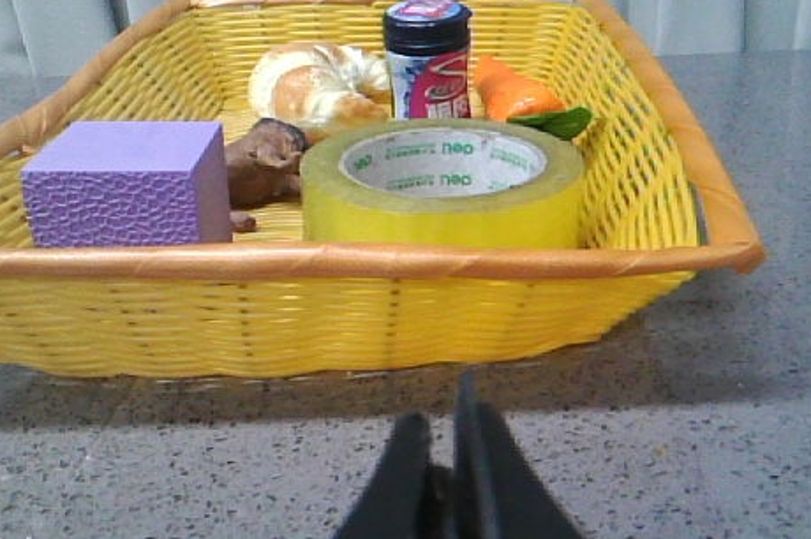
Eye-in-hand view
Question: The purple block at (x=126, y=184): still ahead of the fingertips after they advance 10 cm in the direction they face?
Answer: yes

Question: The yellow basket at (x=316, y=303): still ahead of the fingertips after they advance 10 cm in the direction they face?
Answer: yes

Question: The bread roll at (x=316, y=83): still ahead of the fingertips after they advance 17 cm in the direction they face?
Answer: yes

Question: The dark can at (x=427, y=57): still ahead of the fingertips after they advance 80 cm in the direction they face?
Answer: no

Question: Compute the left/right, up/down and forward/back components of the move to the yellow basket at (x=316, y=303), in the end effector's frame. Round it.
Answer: left 4 cm, down 4 cm and forward 15 cm

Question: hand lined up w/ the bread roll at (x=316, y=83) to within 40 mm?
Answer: no

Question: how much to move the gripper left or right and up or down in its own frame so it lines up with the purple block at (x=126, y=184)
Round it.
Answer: left 11 cm and down 2 cm

